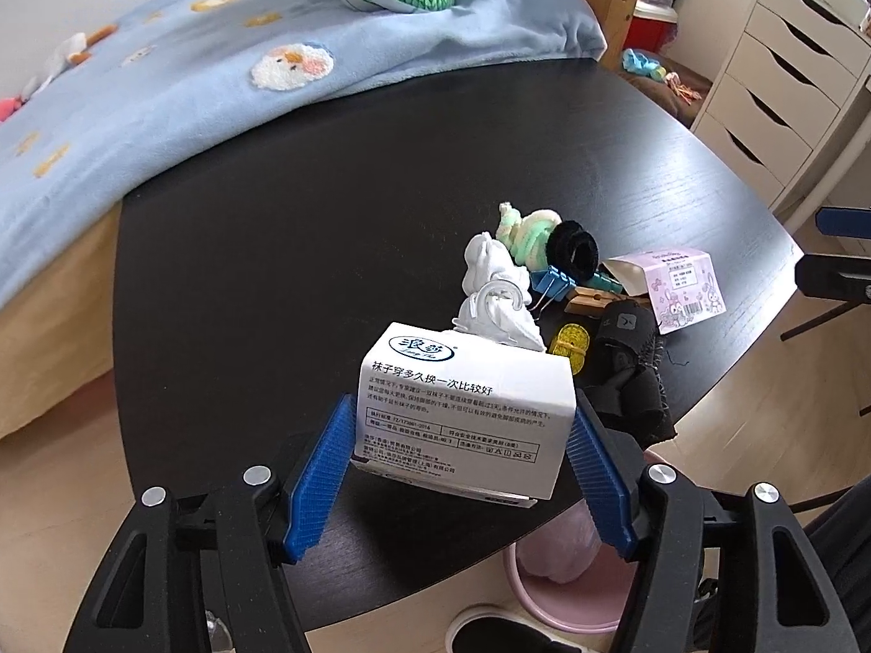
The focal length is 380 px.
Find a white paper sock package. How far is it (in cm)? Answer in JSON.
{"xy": [460, 414], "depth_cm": 10.6}
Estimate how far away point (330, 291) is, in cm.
21.9
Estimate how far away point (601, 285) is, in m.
0.224
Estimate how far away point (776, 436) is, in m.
0.564
